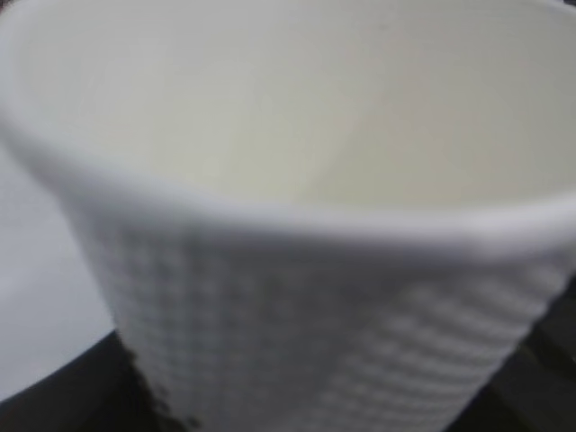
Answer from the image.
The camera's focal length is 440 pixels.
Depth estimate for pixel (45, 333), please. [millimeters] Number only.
346
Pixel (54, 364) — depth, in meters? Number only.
0.324
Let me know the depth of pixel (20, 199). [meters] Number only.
0.493
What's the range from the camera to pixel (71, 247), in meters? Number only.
0.428
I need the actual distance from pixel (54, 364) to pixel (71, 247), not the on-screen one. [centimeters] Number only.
13.3
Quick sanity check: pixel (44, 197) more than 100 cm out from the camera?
No.
